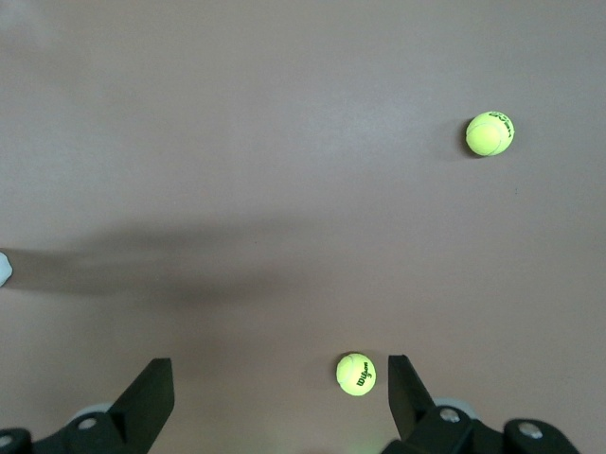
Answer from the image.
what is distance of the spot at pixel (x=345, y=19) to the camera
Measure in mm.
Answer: 574
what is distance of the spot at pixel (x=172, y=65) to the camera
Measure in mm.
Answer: 589
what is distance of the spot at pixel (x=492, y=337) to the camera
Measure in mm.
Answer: 663
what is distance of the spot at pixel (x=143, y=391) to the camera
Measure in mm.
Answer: 123
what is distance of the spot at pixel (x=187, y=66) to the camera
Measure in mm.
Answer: 589
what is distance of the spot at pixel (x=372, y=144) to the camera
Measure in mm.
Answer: 608
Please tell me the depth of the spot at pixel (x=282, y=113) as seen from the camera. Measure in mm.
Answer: 601
